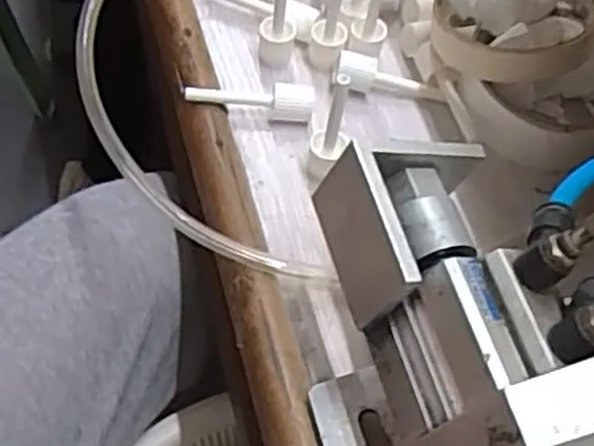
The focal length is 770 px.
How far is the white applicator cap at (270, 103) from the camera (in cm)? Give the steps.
Edges: (181, 90), (314, 107)
True span ≈ 6.9 cm
Span in the image = sqrt((314 - 181)^2 + (107 - 90)^2) = 134 px
Depth = focal length * true span / span in the image = 770 * 6.9 / 134 = 39.6 cm
